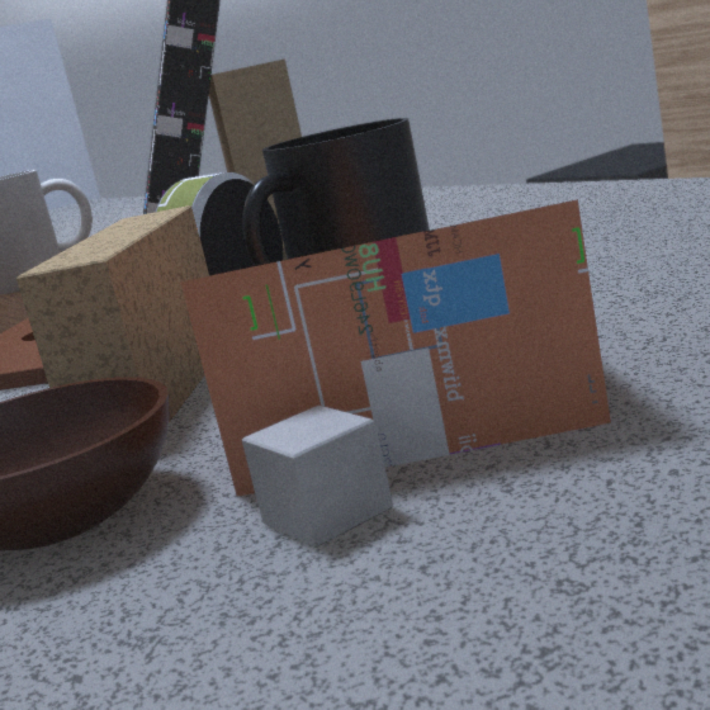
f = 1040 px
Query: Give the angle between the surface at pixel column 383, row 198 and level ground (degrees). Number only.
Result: 90
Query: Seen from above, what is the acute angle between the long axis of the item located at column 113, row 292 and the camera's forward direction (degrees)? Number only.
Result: 9
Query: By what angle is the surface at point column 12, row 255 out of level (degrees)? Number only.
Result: 90
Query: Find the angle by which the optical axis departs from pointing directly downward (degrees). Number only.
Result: 74
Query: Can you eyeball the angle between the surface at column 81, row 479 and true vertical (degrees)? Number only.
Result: 19
